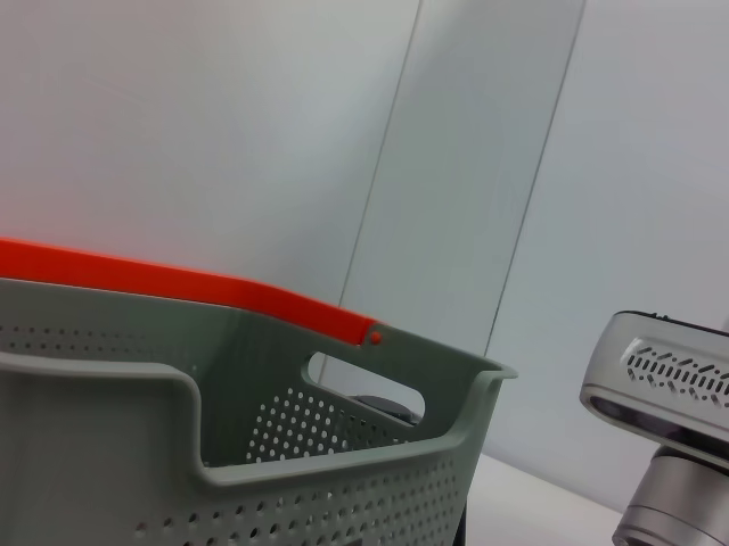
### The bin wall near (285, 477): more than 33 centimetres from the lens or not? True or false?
False

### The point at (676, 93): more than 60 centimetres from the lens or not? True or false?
True

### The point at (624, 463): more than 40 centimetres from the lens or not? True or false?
True

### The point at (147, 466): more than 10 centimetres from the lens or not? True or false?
True

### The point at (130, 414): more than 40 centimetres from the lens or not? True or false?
False

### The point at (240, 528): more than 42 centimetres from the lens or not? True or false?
False

